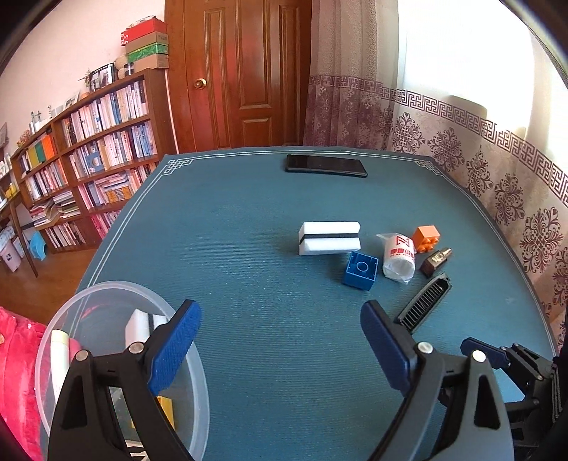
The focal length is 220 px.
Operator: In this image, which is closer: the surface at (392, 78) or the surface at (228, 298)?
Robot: I'd say the surface at (228, 298).
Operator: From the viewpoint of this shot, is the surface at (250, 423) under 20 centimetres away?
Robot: yes
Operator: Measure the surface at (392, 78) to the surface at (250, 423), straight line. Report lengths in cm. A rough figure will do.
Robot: approx 93 centimetres
